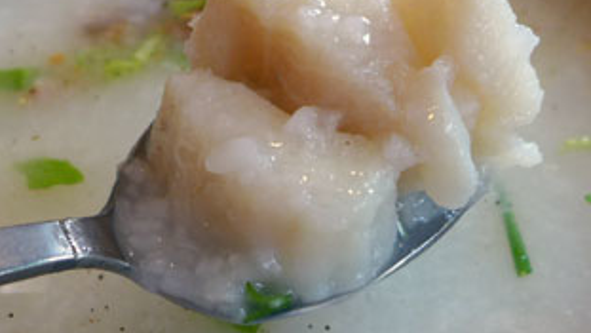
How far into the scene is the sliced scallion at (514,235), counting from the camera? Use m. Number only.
0.182
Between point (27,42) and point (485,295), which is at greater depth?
point (27,42)
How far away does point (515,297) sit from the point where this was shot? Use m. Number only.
0.177
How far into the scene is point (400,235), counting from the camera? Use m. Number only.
0.167
